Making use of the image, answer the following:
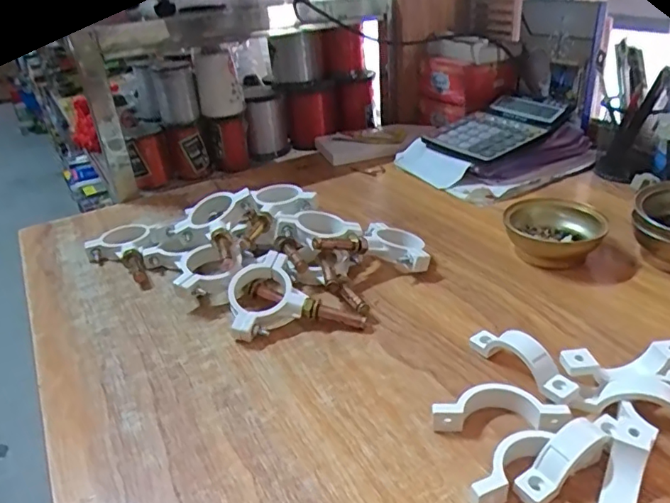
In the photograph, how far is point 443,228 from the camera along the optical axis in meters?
0.61

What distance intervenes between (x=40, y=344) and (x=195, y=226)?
7.12 inches

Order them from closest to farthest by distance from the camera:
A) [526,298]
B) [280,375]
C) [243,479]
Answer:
[243,479] < [280,375] < [526,298]

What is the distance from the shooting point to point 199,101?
0.79 metres

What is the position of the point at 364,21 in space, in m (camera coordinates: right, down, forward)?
(0.051, -0.394, 0.899)

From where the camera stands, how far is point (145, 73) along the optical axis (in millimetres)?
857

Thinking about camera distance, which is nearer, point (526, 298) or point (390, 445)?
point (390, 445)

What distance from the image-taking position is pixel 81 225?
703 millimetres

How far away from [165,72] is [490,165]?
0.49m

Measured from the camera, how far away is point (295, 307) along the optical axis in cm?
46.8

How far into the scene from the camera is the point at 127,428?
1.258 ft

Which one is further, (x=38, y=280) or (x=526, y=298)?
(x=38, y=280)

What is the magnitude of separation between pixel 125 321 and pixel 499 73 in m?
0.69

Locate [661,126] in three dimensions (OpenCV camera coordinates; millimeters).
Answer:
(400, -153, 641)

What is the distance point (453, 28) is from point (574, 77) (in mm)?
263

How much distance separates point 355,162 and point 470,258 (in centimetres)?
31.8

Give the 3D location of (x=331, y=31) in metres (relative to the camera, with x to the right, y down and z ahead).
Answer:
(-0.005, -0.362, 0.864)

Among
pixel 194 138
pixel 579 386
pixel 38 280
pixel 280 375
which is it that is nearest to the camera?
pixel 579 386

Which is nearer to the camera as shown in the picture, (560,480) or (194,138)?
(560,480)

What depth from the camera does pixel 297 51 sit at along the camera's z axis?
84.8cm

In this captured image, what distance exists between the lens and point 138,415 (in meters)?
0.39

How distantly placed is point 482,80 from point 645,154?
0.917ft

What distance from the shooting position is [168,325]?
49.0cm
